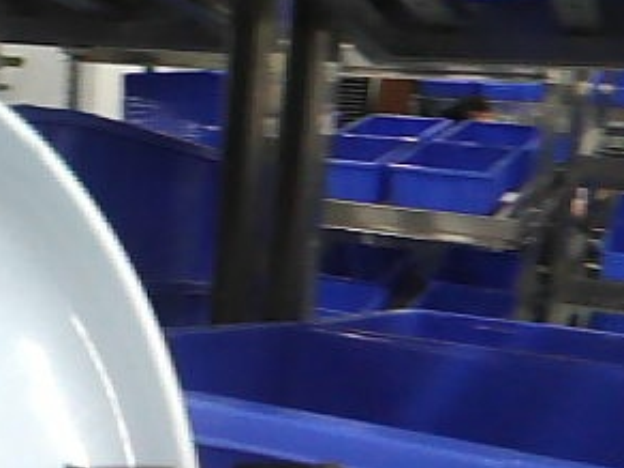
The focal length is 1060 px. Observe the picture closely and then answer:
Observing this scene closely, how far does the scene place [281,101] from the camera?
1024 millimetres

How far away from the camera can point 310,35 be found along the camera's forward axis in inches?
41.36

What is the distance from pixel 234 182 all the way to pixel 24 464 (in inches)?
34.77

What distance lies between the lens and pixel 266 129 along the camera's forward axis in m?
0.999

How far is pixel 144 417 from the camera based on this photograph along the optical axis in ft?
0.488

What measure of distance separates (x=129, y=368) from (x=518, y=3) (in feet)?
3.165

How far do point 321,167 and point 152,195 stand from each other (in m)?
0.191

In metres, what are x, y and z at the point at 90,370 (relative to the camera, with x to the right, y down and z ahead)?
(-0.033, 0.020, 0.153)

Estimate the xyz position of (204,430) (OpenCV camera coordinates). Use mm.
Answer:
(-40, 74, 393)

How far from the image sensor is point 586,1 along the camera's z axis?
3.251 ft

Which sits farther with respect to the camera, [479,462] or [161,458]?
[479,462]

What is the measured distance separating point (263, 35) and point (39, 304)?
0.846 meters

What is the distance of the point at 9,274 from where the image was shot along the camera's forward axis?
6.08 inches

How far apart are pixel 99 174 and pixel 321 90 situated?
247mm

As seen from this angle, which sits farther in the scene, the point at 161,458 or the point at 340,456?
the point at 340,456

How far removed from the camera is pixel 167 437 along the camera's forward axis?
0.147 metres

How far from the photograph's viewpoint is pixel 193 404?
1.293 feet

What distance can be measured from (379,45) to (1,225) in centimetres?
97.0

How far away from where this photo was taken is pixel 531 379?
918mm

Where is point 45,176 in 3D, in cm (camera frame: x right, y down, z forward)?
(-3.8, -0.8, 15.0)
